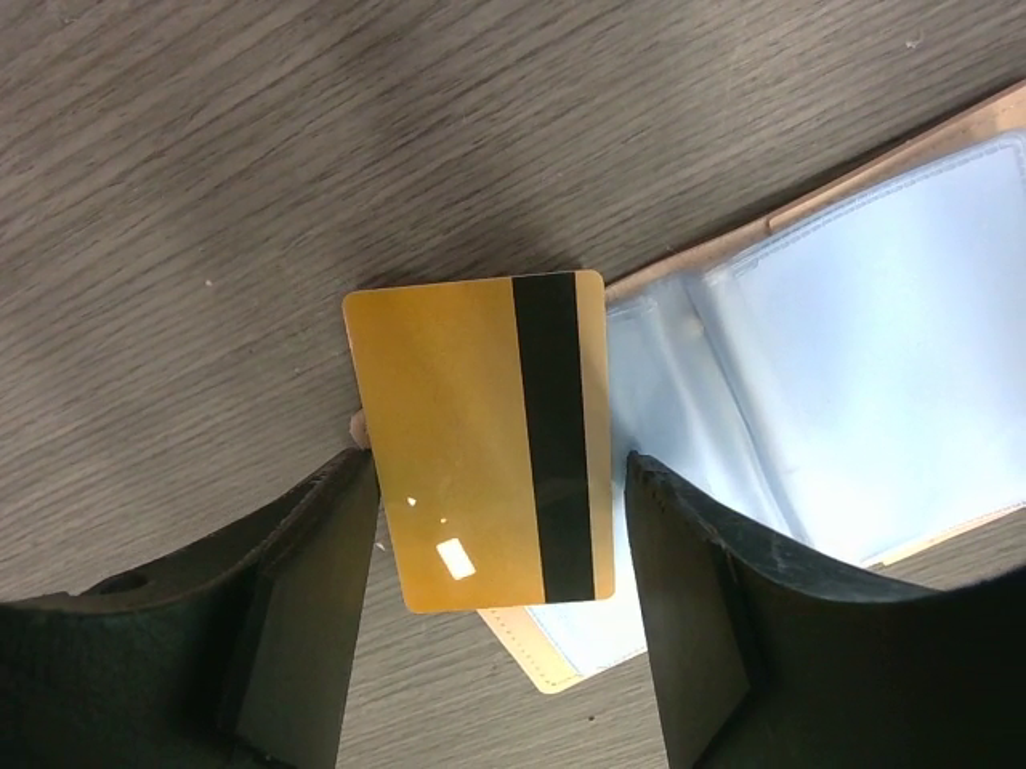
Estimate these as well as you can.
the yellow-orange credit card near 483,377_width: 5.1 centimeters
